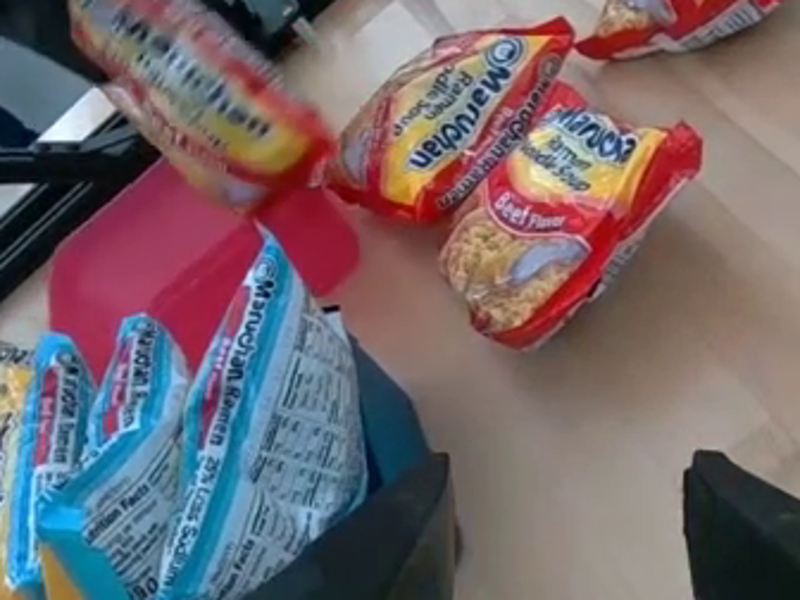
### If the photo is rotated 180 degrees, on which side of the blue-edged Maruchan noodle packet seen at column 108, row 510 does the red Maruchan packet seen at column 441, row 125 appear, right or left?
left

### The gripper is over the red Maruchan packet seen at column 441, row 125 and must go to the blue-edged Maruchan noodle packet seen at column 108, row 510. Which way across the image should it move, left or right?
left

